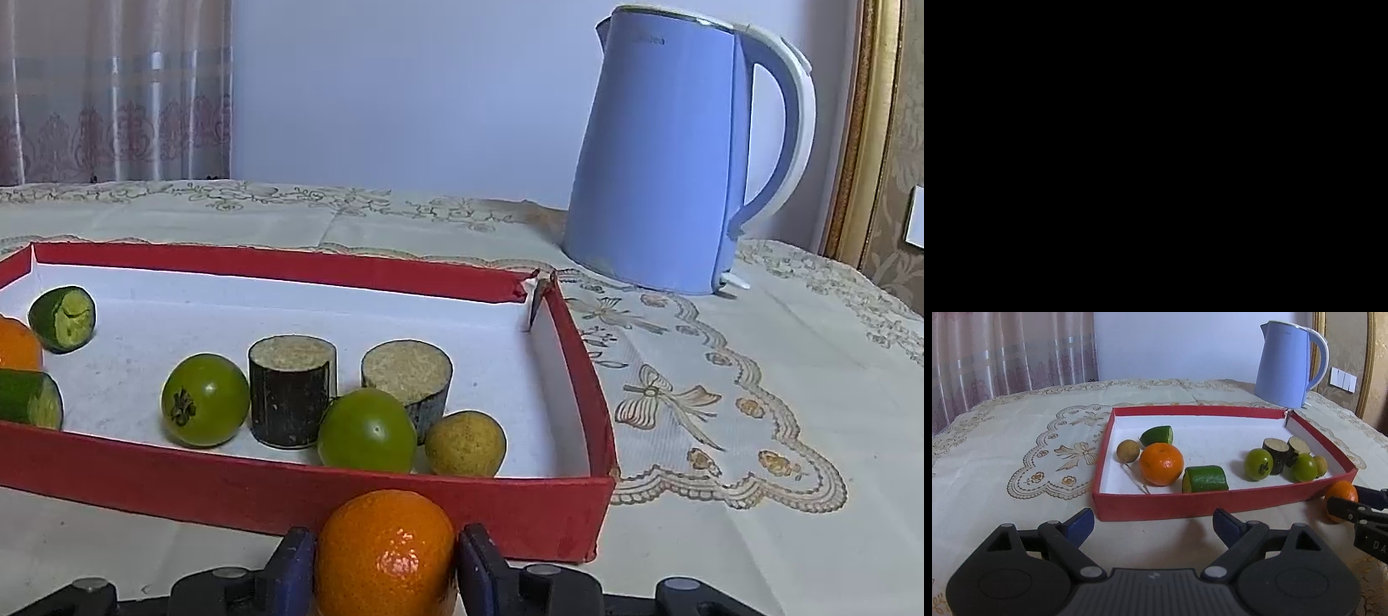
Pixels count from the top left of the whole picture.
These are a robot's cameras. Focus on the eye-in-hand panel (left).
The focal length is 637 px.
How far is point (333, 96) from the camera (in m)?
1.207
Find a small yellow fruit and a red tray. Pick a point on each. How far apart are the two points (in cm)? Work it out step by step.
Small yellow fruit: pixel (465, 443), depth ~ 21.7 cm
Red tray: pixel (237, 483), depth ~ 18.5 cm
Offset across the image ~ 7.2 cm
Depth offset = 21.7 - 18.5 = 3.2 cm
Distance = sqrt(offset across the image**2 + depth offset**2) = sqrt(7.2**2 + 3.2**2) = 7.9 cm
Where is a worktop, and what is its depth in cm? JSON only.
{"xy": [773, 547], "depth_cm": 20.8}
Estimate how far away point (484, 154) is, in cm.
113.2
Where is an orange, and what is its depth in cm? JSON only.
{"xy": [384, 570], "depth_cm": 13.3}
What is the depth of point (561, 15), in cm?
94.5
